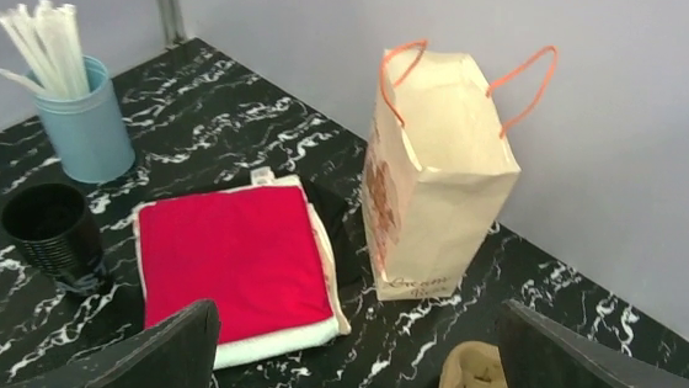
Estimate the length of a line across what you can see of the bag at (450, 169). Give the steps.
Actual size ≈ 32.7 cm
Endpoints: (430, 296), (469, 57)
Size in pixels = √((469 − 430)² + (296 − 57)²) = 242 px
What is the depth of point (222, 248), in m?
0.654
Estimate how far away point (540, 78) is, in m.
0.626
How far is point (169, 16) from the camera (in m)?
0.979
